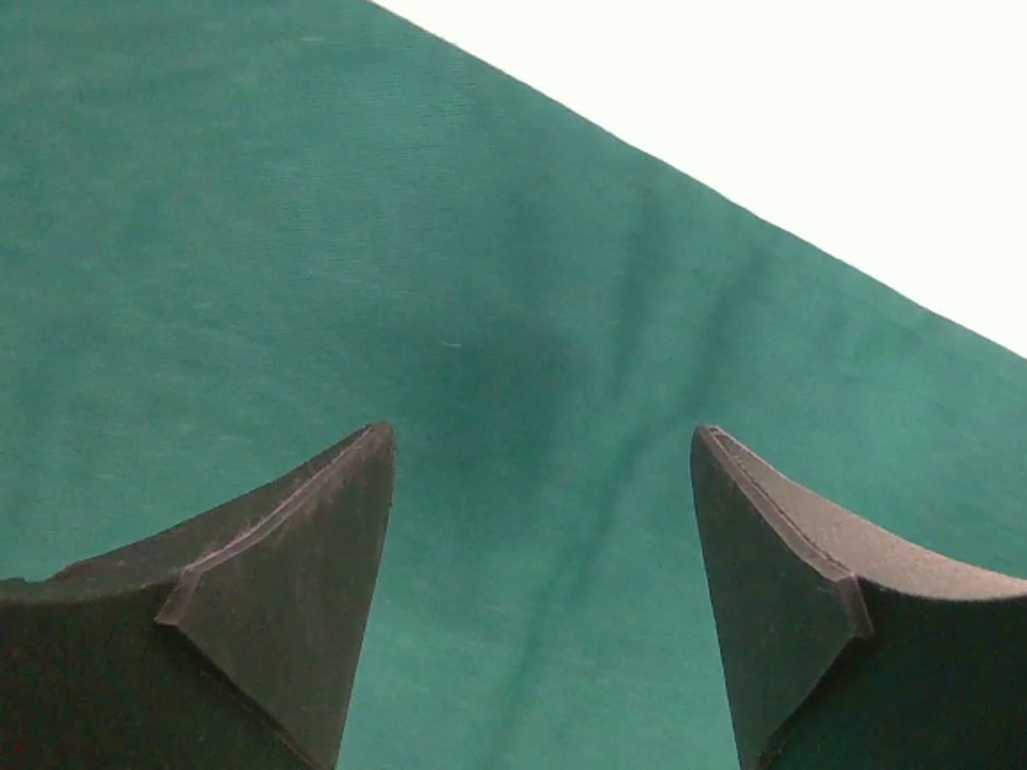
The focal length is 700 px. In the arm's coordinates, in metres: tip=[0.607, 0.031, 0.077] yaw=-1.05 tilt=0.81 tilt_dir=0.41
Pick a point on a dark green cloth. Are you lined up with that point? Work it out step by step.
Dark green cloth: pixel (293, 224)
Spot straight below the gripper: (529, 407)
Offset right in the image ≈ -0.063 m
Offset up in the image ≈ 0.050 m
Image right, in the arm's axes = (cos(yaw), sin(yaw)) = (cos(-1.05), sin(-1.05)) = (0.498, -0.867)
Image up, in the arm's axes = (-sin(yaw), cos(yaw)) = (0.867, 0.498)
Move = offset right × image right + offset up × image up = -0.063 × (0.498, -0.867) + 0.050 × (0.867, 0.498) = (0.012, 0.080) m
Target = tip + move = (0.607, 0.031) + (0.012, 0.080) = (0.619, 0.111) m
Distance to move = √(0.012² + 0.080²) = 0.081 m
Lined up (within 0.02 m)? 0.081 ≥ 0.02, so no
